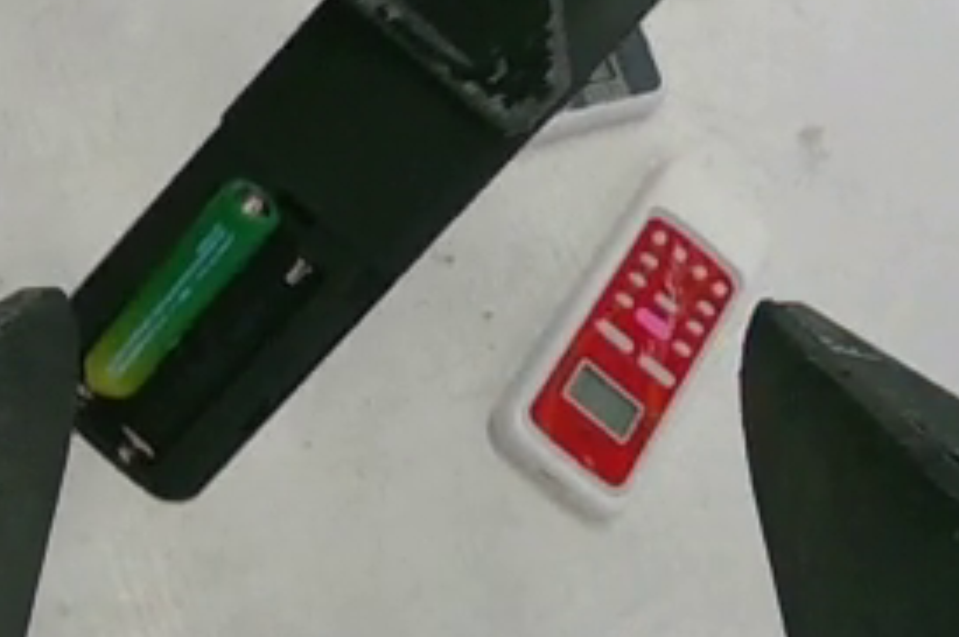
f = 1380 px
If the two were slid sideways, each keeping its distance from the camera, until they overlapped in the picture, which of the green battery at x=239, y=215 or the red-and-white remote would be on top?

the green battery

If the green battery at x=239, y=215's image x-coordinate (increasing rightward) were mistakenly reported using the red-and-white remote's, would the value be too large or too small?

too large

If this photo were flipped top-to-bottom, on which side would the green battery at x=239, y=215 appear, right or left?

left

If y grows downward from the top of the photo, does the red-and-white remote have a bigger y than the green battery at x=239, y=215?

yes

